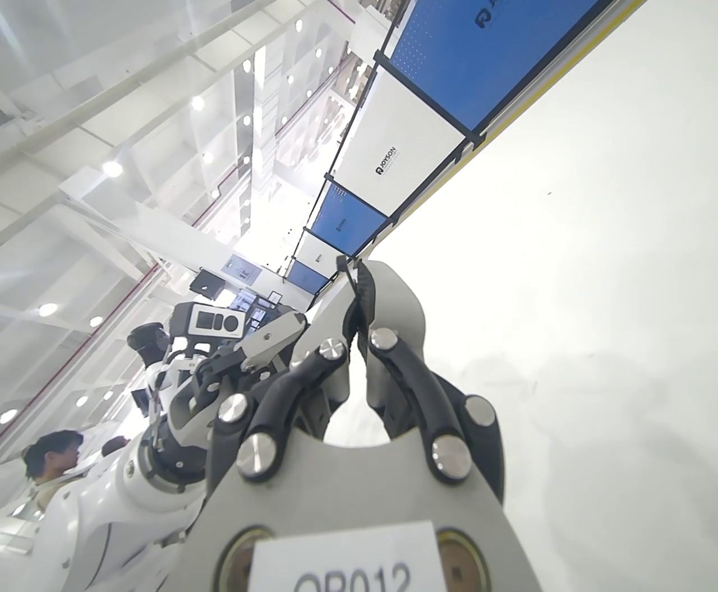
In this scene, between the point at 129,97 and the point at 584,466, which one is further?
the point at 129,97

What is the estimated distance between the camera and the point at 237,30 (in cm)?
373.6

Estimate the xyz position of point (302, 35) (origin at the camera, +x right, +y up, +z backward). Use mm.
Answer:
(-1366, 4511, -4652)

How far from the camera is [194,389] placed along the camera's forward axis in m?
0.190

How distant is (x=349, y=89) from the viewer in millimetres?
5259

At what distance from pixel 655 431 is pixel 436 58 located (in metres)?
2.155

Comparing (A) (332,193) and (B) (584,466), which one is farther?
(A) (332,193)

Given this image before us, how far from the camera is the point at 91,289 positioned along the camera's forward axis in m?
3.907

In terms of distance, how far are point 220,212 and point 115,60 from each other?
93.20 inches

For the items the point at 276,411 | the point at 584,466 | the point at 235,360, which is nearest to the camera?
the point at 276,411

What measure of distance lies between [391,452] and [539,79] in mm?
2313

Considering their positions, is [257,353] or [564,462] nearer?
[564,462]

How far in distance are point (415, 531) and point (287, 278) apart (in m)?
4.628

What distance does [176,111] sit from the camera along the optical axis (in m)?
3.432

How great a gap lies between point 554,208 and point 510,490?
8.16 inches

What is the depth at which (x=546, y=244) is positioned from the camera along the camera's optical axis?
0.661ft

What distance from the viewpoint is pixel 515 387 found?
0.164 meters

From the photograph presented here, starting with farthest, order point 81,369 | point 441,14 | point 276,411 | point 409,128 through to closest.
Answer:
point 81,369
point 409,128
point 441,14
point 276,411

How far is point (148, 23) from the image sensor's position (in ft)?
9.837

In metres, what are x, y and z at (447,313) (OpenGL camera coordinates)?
(0.077, -0.039, -0.270)

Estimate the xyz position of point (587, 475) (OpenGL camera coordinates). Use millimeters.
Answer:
(96, -90, -114)

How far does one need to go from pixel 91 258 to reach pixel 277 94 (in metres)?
4.059

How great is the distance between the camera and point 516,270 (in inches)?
8.46
